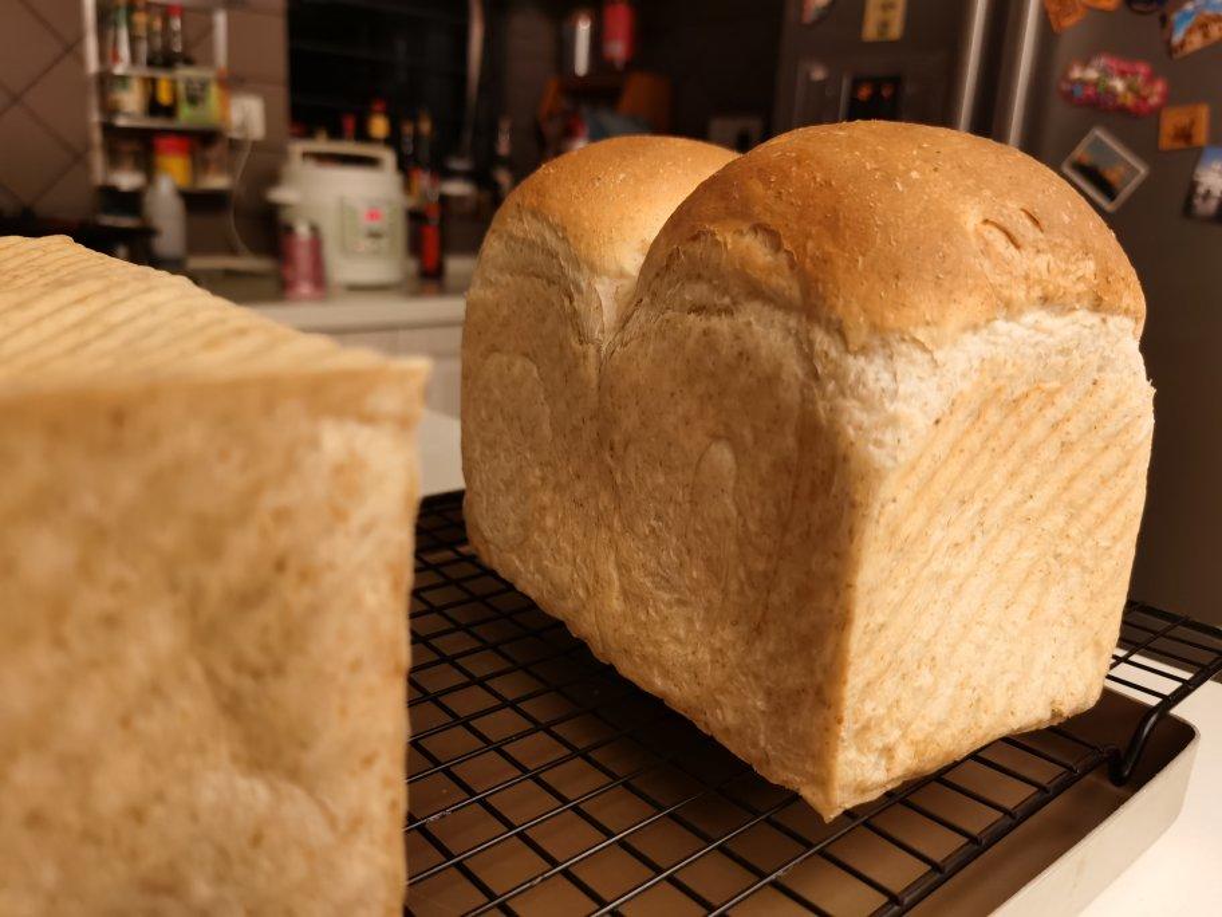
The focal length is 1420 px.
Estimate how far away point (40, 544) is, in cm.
67.9
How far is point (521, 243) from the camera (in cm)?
96.4
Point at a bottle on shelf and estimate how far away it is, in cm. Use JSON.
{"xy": [428, 203], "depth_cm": 202.7}
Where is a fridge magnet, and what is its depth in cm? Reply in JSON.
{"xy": [1114, 85], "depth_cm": 130.5}
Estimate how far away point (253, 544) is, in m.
0.696
